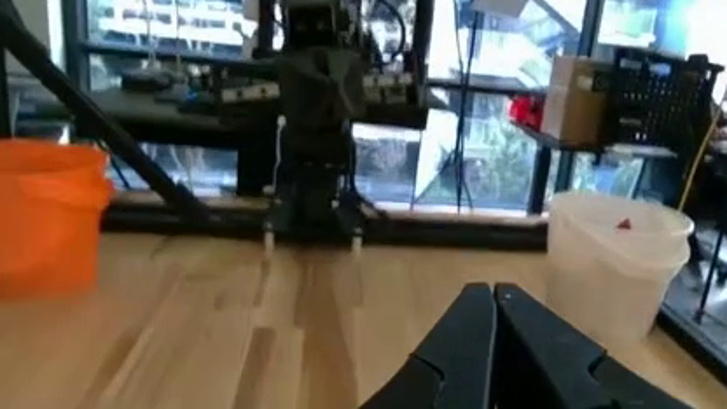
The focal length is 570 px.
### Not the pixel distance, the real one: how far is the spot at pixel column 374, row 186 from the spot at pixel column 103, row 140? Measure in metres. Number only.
3.23

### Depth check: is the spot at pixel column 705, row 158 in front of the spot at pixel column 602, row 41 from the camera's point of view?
yes

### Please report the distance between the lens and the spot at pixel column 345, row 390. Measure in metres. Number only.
0.43

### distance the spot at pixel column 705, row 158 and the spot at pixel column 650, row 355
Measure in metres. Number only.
2.28

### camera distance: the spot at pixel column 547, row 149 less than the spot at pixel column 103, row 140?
no

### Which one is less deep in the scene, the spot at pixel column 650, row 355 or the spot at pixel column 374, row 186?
spot at pixel column 650, row 355

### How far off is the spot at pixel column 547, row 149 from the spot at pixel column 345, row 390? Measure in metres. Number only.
2.36

